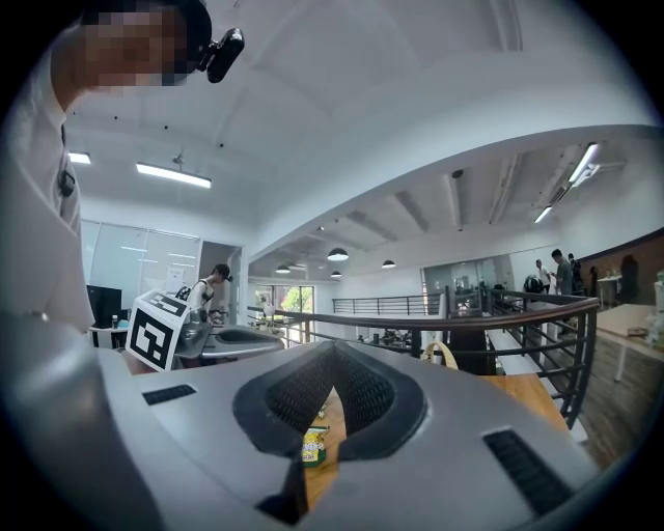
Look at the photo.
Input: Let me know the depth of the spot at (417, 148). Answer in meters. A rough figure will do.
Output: 1.05 meters
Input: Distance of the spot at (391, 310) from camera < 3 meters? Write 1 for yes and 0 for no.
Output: 0
